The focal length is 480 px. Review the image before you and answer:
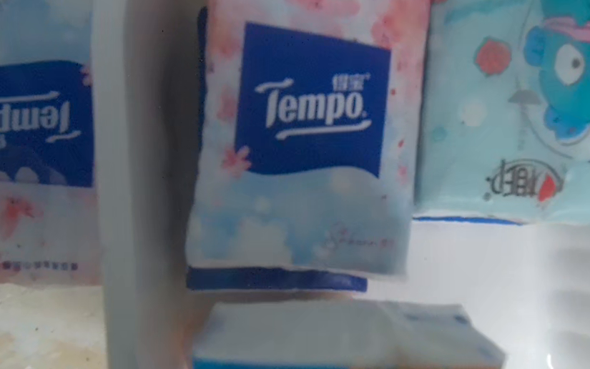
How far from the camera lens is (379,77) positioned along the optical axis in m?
0.11

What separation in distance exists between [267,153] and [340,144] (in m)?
0.02

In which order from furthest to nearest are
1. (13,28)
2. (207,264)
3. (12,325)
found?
(12,325)
(13,28)
(207,264)

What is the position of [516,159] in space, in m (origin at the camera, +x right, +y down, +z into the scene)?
(0.056, -0.006, 0.116)

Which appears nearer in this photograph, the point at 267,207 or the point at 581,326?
the point at 267,207

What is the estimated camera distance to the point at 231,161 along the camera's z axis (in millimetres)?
105

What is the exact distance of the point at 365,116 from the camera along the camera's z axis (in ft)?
0.36

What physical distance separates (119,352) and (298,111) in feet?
0.20

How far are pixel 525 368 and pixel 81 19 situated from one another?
18.8cm

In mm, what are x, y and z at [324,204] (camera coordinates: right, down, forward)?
(7, 5, 107)

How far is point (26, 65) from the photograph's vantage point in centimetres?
13.0

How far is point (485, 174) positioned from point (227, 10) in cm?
7.0

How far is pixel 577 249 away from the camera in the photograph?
166mm

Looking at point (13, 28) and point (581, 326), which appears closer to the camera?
point (13, 28)

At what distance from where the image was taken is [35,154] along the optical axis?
13.0 centimetres

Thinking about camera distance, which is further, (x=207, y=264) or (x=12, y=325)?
(x=12, y=325)

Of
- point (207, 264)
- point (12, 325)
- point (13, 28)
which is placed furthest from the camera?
point (12, 325)

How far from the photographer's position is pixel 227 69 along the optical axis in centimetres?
10.7

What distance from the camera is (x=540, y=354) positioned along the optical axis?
0.18 m

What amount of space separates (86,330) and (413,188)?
11.3 centimetres

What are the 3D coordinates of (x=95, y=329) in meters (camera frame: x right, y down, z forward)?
(-0.063, 0.044, 0.158)

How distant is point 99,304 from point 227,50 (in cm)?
9.4

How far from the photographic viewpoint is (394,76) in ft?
0.37
